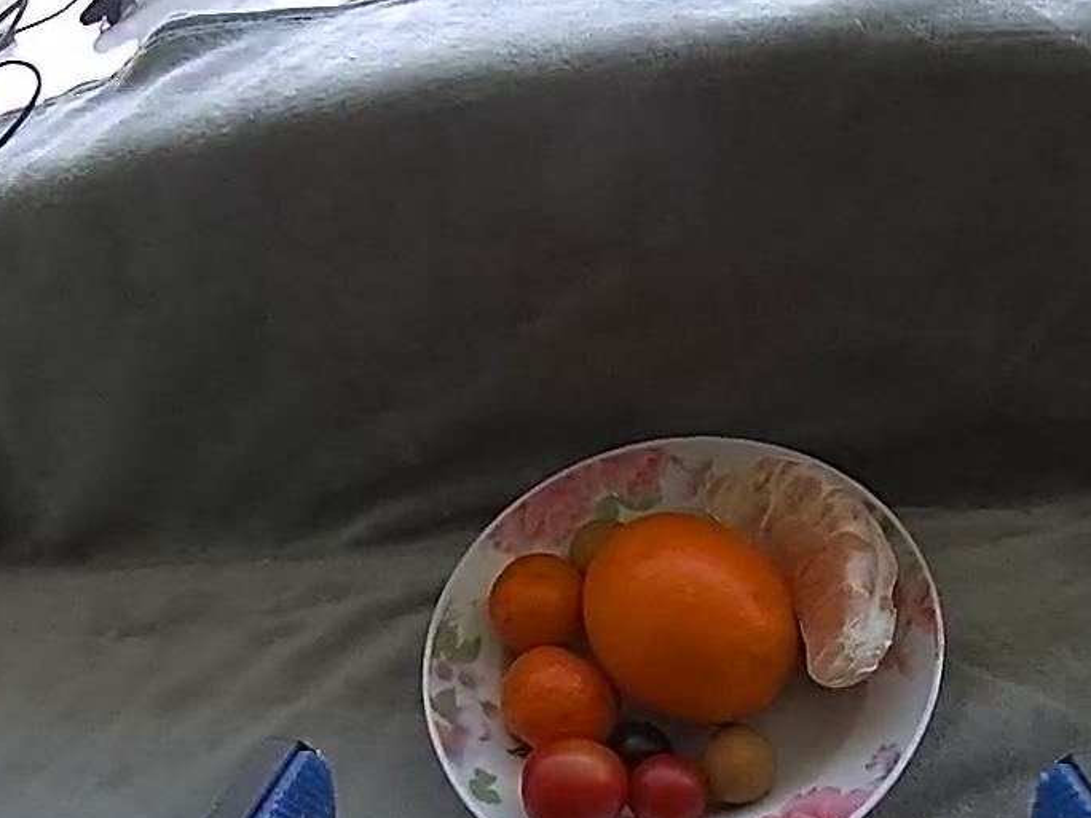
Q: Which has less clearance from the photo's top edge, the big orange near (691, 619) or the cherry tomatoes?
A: the big orange
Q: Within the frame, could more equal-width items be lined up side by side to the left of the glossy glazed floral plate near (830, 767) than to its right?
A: yes
